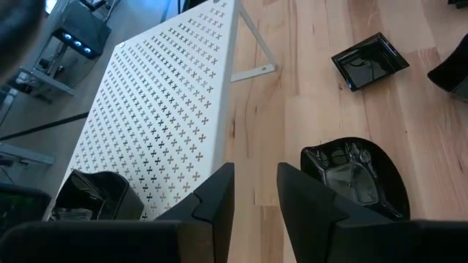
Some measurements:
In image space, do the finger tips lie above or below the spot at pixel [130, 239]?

above

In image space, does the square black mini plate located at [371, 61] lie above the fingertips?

yes

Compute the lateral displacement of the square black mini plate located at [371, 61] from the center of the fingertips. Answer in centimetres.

15.2 cm right

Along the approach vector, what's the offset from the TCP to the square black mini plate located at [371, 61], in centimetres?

19.9 cm

